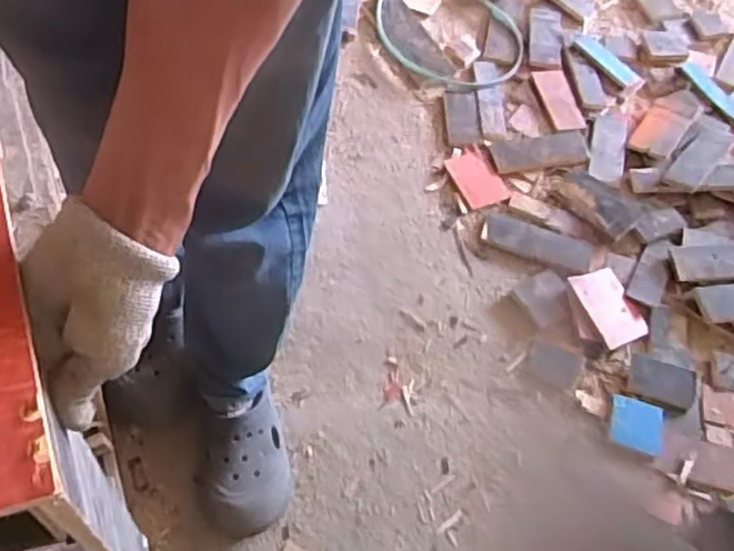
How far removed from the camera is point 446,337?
118.8 cm

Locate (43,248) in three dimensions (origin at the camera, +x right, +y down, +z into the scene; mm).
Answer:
(-187, -16, 414)

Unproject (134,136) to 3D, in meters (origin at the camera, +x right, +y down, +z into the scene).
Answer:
(-0.122, -0.073, 0.379)

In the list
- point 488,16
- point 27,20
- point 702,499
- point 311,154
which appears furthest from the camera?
point 488,16

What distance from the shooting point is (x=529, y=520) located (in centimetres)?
105.4

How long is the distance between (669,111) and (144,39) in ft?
4.38

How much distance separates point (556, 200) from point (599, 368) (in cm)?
33.1

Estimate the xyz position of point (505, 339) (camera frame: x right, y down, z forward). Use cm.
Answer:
(22.5, 10.4, 120.6)

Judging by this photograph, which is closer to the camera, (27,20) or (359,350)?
(27,20)

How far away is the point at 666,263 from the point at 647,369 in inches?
8.31

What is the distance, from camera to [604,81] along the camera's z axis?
152.8cm

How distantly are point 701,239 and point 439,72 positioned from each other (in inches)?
23.62

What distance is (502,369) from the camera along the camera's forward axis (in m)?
1.18

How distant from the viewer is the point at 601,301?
1.24 metres

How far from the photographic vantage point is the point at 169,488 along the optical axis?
1.00 m

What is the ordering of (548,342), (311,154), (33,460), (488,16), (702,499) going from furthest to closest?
(488,16), (548,342), (702,499), (311,154), (33,460)

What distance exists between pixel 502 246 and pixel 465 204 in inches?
4.25

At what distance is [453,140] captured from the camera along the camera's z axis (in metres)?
1.42

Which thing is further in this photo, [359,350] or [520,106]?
[520,106]

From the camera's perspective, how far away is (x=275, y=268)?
804 mm

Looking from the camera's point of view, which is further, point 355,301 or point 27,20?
point 355,301

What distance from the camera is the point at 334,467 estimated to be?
1.05 m

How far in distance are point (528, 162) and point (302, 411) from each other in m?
0.66
